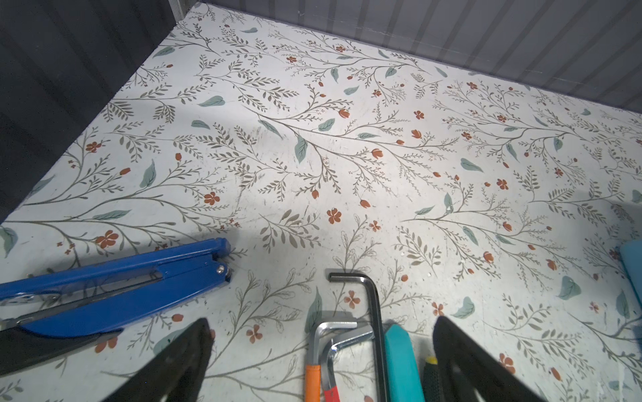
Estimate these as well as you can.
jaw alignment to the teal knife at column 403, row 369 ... 6.6 cm right and 10.5 cm down
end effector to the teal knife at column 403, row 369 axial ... 4.2 cm
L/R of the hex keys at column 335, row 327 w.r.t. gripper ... Right
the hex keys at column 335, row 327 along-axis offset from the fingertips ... 6.3 cm
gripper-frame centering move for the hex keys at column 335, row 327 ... 1.3 cm right and 8.5 cm down
